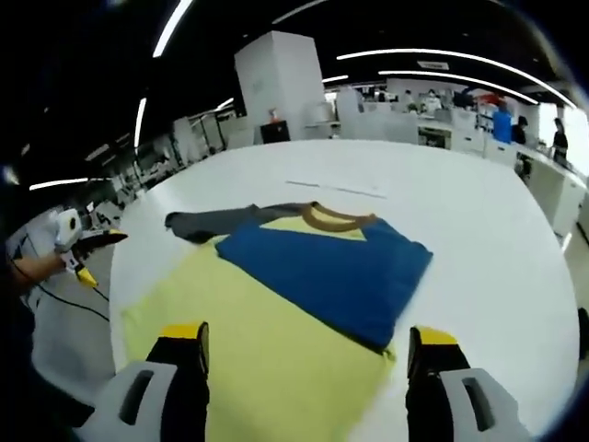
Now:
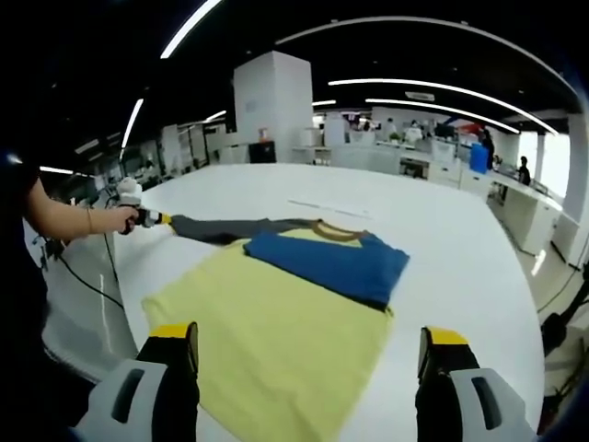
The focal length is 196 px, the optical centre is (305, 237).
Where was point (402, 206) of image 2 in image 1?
[423, 180]
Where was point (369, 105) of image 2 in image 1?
[383, 77]
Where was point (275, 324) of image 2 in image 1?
[229, 357]
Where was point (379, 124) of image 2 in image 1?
[396, 96]
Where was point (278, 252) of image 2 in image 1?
[253, 252]
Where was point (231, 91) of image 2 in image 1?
[236, 77]
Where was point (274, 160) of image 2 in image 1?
[288, 139]
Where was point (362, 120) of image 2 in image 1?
[377, 92]
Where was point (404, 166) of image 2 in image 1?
[425, 137]
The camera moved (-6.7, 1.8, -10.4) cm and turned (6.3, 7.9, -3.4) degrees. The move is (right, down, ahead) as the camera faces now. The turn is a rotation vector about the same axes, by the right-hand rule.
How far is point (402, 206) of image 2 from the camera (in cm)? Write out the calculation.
Same point in image 1: (423, 180)
Lens distortion: too large to triangulate
Estimated depth: about 57.0 cm
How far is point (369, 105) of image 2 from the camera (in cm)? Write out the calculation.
Same point in image 1: (383, 77)
Lens distortion: too large to triangulate
Estimated depth: about 504.4 cm
